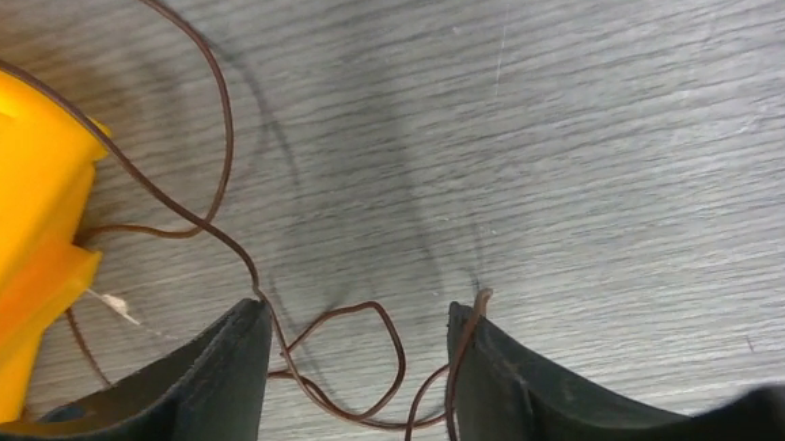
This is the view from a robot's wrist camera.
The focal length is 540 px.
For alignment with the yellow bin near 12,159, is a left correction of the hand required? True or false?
True
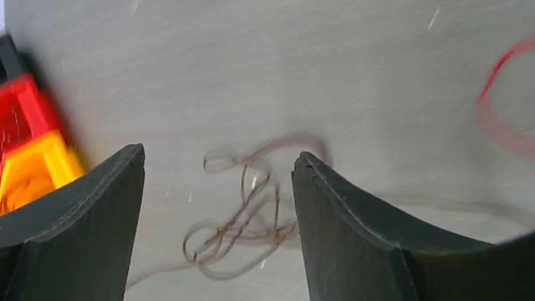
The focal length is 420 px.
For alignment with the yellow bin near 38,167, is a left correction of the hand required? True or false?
True
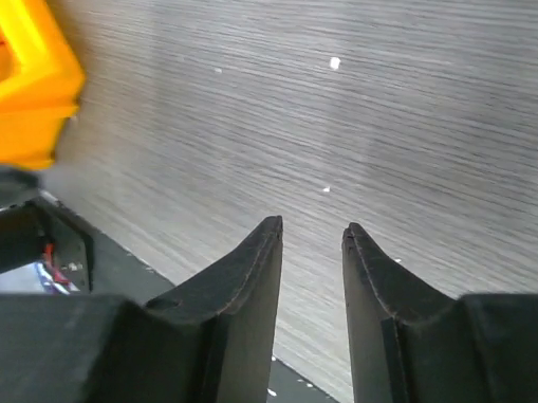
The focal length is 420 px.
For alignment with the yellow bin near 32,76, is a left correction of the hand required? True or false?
True
